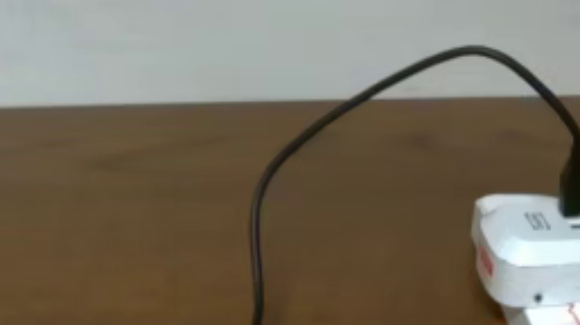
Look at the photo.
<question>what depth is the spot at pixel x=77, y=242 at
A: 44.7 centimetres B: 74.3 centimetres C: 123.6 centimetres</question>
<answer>A</answer>
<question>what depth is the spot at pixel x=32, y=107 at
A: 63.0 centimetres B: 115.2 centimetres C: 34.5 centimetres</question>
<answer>A</answer>
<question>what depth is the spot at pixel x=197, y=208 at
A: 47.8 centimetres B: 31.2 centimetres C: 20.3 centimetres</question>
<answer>A</answer>
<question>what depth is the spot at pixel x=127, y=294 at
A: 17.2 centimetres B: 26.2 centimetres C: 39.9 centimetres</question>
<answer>C</answer>
